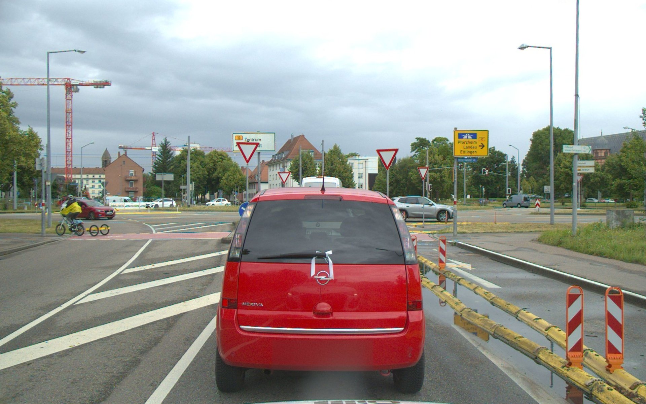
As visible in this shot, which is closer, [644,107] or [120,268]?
[120,268]

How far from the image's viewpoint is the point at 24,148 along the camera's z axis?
109 feet

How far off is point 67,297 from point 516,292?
7.71 meters

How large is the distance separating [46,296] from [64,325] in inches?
111

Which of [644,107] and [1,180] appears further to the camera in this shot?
[1,180]

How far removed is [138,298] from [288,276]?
558 cm

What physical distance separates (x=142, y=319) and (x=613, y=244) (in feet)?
40.1

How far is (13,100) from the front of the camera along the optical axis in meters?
34.5

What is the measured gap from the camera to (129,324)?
6804 millimetres

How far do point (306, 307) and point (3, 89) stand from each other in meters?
37.1

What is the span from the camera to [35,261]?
1523 cm

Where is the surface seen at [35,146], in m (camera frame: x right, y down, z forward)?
(-18.54, -3.12, 34.34)

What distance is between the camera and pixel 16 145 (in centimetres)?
3377

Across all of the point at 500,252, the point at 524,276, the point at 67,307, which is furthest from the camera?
the point at 500,252

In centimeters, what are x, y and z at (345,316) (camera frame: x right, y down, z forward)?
(12, 81, 390)

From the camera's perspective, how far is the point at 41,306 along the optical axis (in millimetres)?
8257

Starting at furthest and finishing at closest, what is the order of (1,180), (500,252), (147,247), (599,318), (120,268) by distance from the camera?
(1,180)
(147,247)
(500,252)
(120,268)
(599,318)

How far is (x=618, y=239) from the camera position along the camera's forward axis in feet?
51.3

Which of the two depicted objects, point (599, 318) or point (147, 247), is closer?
point (599, 318)

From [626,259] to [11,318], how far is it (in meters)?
12.6

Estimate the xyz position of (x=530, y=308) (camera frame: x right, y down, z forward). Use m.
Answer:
(2.99, 1.54, 8.02)

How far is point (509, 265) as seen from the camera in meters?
13.7

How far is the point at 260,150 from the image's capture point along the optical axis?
2314cm
